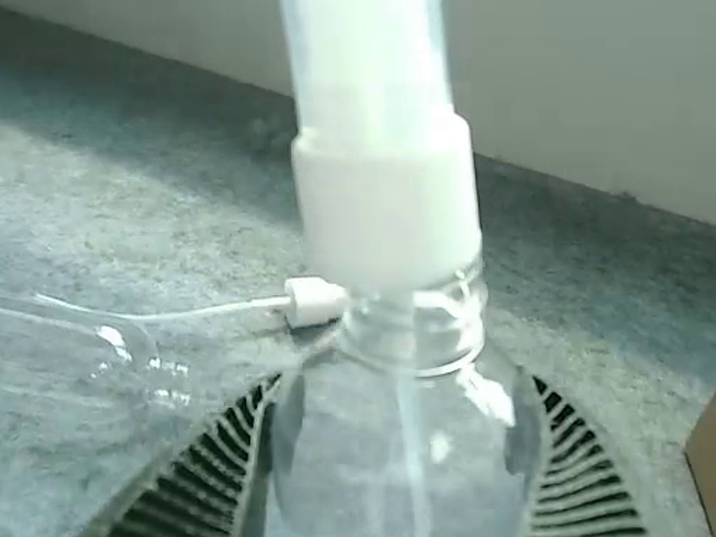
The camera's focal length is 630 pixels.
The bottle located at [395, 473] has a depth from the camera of 9.0 centimeters.
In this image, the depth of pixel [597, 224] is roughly 40.9 centimeters.
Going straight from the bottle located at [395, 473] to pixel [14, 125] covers 42.8 centimeters.
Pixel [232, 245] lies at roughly 34.9 centimeters from the camera.
